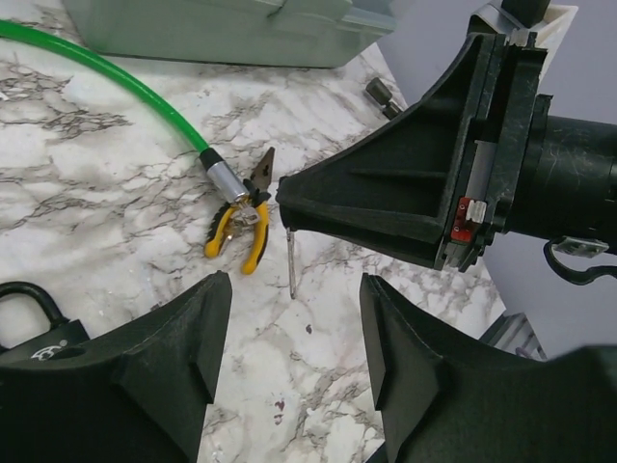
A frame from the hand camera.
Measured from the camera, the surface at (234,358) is 321 mm away.
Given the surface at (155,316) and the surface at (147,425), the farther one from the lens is the surface at (155,316).
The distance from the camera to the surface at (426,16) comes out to 700 mm.
